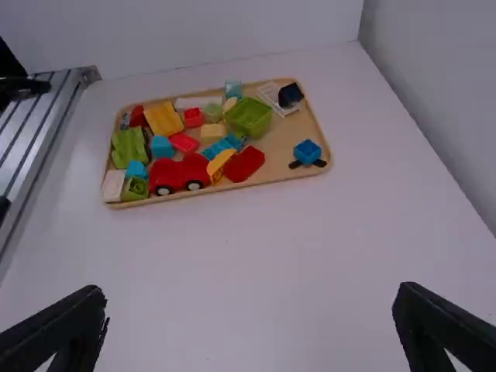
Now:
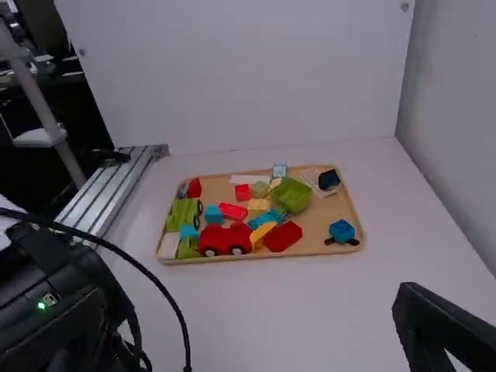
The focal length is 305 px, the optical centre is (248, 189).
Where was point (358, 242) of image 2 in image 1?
[325, 162]
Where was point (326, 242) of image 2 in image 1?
[291, 166]
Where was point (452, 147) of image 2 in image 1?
[423, 49]
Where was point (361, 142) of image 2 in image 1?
[322, 50]
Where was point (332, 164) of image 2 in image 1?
[292, 78]
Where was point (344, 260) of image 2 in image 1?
[311, 183]
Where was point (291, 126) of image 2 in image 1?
[242, 34]
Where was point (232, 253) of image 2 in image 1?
[188, 188]
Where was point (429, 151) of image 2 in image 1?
[396, 56]
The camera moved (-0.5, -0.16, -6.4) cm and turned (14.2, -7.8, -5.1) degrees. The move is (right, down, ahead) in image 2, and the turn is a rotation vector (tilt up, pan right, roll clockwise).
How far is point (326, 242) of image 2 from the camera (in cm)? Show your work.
Match in image 1: (291, 166)
Lens distortion: small
With the camera's turn undone = (291, 166) rotated by (-14.2, 7.8, 5.1) degrees = (334, 249)
Disparity in x = 334 − 326 = 8 px, too small to triangulate
Estimated depth ≈ 53.2 cm
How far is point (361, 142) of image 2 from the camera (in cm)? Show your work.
Match in image 1: (322, 50)
Lens distortion: small
With the camera's turn undone = (322, 50) rotated by (-14.2, 7.8, 5.1) degrees = (369, 138)
Disparity in x = 369 − 361 = 8 px, too small to triangulate
Estimated depth ≈ 80.7 cm
